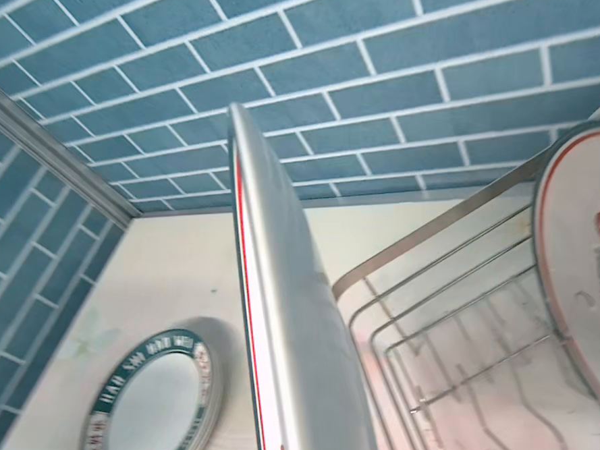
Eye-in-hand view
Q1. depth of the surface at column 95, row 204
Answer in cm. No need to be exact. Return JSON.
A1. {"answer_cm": 86}

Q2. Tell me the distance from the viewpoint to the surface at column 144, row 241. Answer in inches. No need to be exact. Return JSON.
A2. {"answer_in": 31}

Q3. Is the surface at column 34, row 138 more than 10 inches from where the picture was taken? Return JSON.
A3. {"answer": true}

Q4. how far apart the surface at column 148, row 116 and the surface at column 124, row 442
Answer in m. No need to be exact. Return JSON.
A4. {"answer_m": 0.39}

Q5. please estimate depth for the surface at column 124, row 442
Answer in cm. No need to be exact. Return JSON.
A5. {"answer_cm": 52}

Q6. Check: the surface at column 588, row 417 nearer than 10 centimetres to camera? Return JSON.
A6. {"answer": false}

